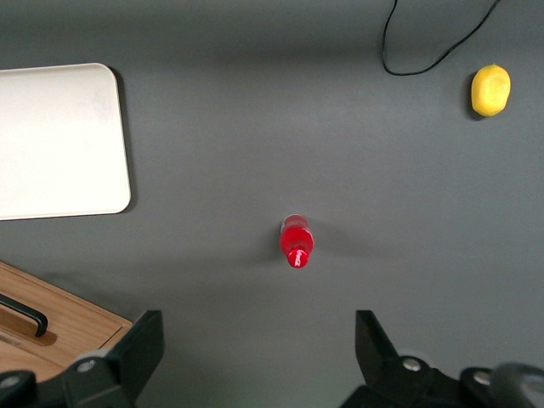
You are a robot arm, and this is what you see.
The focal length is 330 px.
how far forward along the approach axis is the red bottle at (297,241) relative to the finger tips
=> about 12.0 in
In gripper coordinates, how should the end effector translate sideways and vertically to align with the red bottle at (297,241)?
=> 1.5 in to the right; 1.5 in down
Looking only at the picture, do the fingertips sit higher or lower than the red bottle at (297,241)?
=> lower
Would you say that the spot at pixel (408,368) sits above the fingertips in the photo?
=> no
